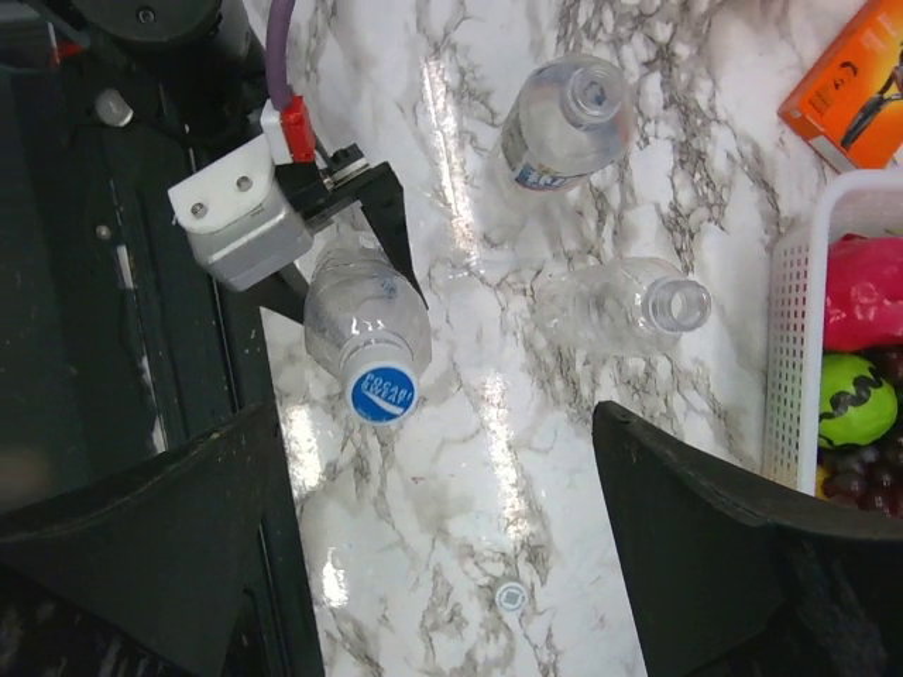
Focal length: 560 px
Should the jaws be shifted right to match up with the labelled bottle near (569, 123)? Yes or no?
Yes
How much more forward travel do the fingers need to be level with the labelled bottle near (569, 123) (cm)?
About 21.5 centimetres
Is the whitish round plastic cap near (377, 377) on the left or right of the gripper as seen in the photo?
Left
Looking down the gripper's axis, how far ahead of the tips is the whitish round plastic cap near (377, 377) (cm)?
About 4.4 centimetres
